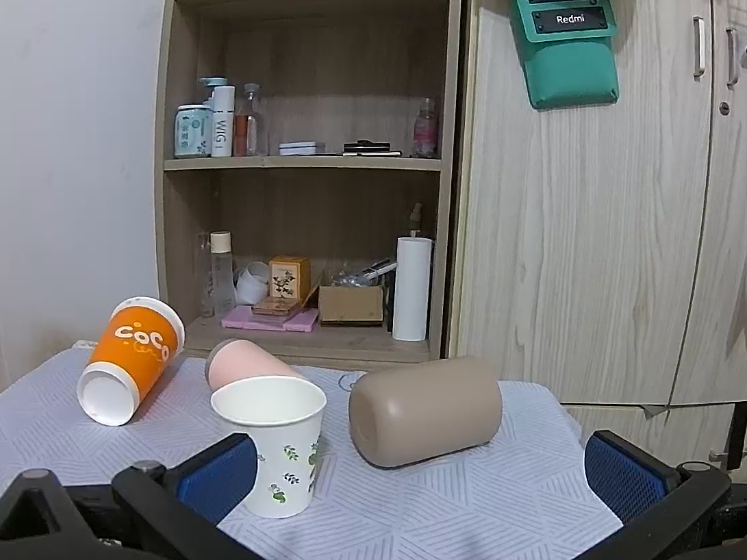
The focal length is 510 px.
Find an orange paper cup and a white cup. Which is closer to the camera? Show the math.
Orange paper cup: pixel (142, 339), depth ≈ 42.3 cm
White cup: pixel (267, 404), depth ≈ 32.7 cm
Depths: 32.7 < 42.3
Closer to the camera: white cup
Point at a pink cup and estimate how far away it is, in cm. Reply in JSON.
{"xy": [237, 359], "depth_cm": 41.6}
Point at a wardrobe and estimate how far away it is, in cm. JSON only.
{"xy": [605, 265], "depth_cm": 70.7}
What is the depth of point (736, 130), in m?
0.638
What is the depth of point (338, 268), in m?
1.043
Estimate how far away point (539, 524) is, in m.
0.319
